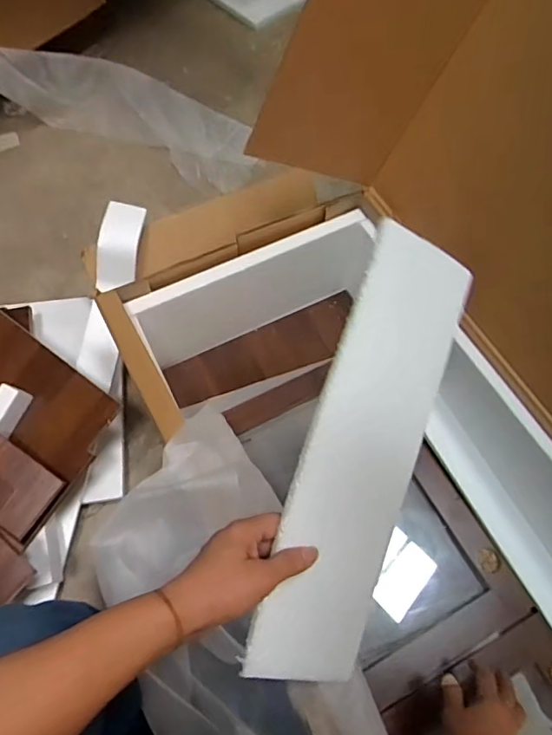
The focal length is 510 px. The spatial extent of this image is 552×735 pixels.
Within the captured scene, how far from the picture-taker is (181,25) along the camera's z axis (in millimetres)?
1501

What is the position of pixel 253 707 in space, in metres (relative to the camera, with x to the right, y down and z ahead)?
(-0.022, 0.327, 0.490)

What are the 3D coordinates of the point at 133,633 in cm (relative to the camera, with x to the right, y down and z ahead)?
(-9.2, 17.2, 33.0)

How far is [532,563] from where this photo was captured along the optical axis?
77.3 centimetres

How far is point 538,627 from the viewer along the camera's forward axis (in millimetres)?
745

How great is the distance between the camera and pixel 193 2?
5.051ft

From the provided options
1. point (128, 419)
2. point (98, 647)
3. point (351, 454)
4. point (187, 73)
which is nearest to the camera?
point (98, 647)

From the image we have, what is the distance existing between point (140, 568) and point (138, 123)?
42.58 inches

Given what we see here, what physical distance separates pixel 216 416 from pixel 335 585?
0.33m

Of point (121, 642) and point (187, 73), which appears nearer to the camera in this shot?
point (121, 642)

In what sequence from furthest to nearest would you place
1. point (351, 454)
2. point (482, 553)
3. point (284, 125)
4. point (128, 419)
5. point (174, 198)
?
point (174, 198)
point (128, 419)
point (482, 553)
point (284, 125)
point (351, 454)

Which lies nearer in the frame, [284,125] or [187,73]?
[284,125]

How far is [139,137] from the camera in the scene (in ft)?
4.05

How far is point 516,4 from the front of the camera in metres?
0.59

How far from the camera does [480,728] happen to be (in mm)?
545

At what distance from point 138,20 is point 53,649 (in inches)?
67.77

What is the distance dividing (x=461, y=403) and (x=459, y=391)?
2.1 centimetres

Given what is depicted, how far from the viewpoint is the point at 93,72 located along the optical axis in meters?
1.29

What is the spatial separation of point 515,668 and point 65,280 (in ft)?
3.41

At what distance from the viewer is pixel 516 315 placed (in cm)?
64.0

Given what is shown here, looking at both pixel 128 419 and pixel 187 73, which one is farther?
pixel 187 73

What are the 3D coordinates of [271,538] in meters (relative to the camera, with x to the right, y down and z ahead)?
(-0.004, 0.139, 0.414)

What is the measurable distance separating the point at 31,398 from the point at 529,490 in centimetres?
76.1
